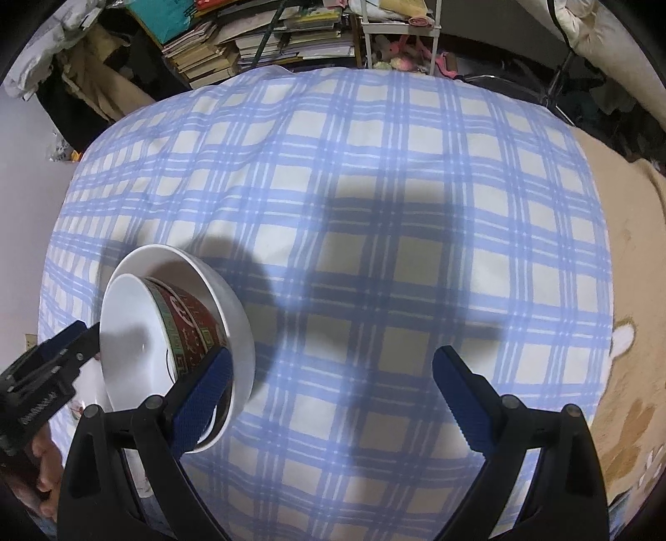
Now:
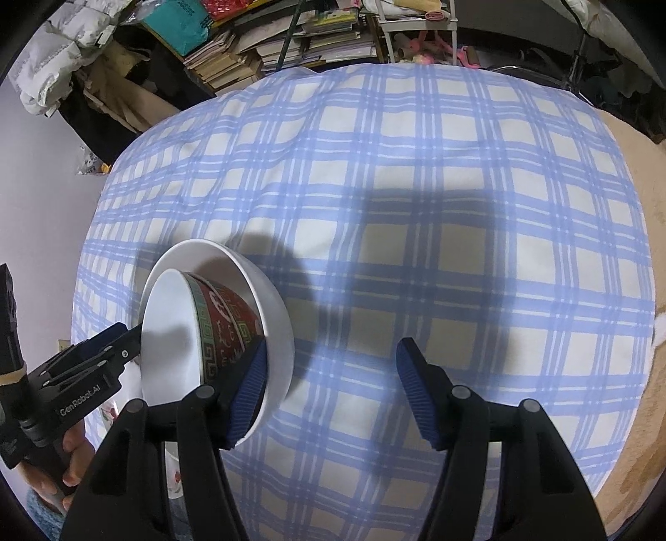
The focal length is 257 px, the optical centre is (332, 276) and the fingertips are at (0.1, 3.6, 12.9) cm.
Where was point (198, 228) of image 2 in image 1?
[162, 228]
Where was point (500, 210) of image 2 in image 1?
[459, 224]
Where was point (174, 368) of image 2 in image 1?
[134, 370]
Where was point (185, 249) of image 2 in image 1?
[146, 254]
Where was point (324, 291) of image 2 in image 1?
[282, 297]
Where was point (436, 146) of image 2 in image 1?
[400, 157]
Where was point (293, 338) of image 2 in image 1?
[253, 343]
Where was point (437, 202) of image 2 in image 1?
[396, 214]
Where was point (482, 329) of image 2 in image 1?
[435, 339]
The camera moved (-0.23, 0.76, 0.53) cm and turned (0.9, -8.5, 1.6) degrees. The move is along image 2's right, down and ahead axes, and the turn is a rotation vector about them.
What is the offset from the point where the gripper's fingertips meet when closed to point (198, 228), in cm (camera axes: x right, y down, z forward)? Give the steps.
In image 1: (162, 228)
Lens distortion: too large to triangulate
Depth ~ 21.7 cm
Right of the camera ~ -12.7 cm
Down from the camera ~ -4.5 cm
From the fingertips = (right, down, depth) - fingertips = (-12.7, -4.5, 21.7) - (0.1, 3.6, 12.9) = (-12.8, -8.1, 8.8) cm
If I closed now, would that point be between the fingertips? no
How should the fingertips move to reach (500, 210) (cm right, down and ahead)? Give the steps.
In image 1: (459, 224)
Lens distortion: too large to triangulate
Depth ~ 13.5 cm
Right of the camera ~ 10.8 cm
Down from the camera ~ -4.2 cm
From the fingertips = (right, down, depth) - fingertips = (10.8, -4.2, 13.5) - (0.1, 3.6, 12.9) = (10.7, -7.8, 0.6) cm
If I closed now, would that point be between the fingertips? no
